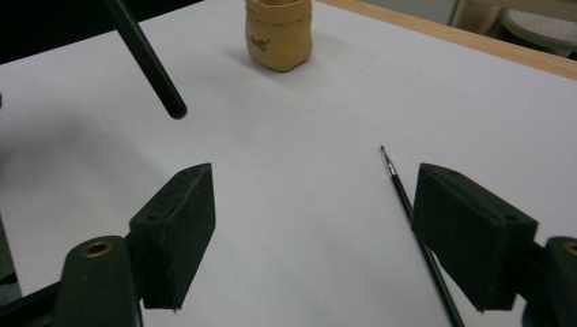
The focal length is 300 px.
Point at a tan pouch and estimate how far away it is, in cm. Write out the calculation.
Position in the image: (279, 34)
Edge pixels: (245, 36), (310, 36)
Span in the image = 310 − 245 = 65 px
Real span ≈ 7.8 cm
Depth = focal length × real span ÷ span in the image = 300 × 7.8 ÷ 65 = 36.0 cm
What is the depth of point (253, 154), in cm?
26.9
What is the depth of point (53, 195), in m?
0.249
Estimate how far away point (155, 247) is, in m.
0.066
